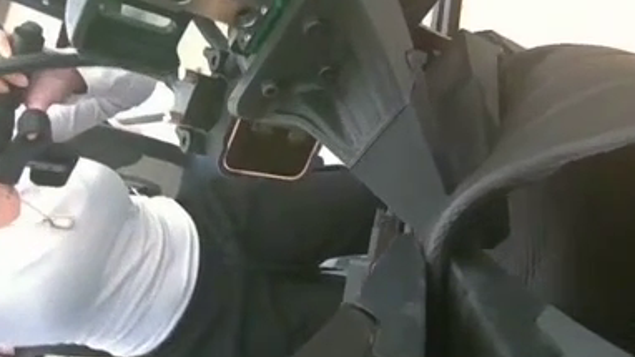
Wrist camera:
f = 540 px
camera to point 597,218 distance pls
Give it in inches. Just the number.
5.3

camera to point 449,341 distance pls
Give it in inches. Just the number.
3.3

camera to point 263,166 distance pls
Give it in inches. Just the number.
8.5

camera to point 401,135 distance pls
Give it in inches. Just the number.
5.8

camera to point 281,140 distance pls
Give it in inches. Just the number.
8.2

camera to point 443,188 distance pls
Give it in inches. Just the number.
5.3

